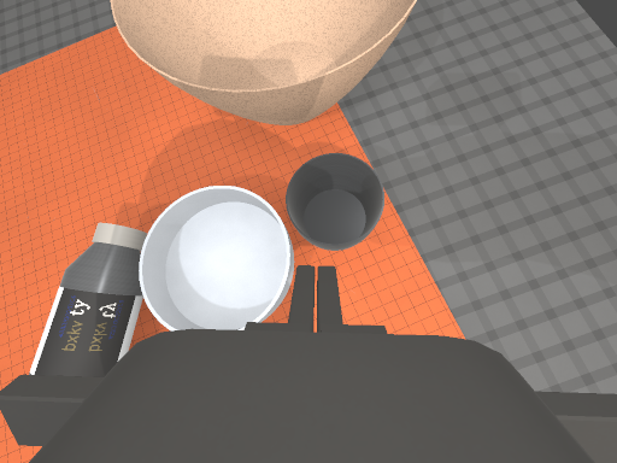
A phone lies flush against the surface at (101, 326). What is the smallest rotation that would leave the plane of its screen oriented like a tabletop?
51°

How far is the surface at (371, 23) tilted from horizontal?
61°

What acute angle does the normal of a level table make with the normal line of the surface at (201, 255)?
0°

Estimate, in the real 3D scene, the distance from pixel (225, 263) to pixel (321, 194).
3in

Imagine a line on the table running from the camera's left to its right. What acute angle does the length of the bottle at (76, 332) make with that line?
82°

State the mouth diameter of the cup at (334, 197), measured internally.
2in

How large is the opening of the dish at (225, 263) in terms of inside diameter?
4in

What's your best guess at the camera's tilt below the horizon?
75°

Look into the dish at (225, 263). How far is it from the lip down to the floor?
1in

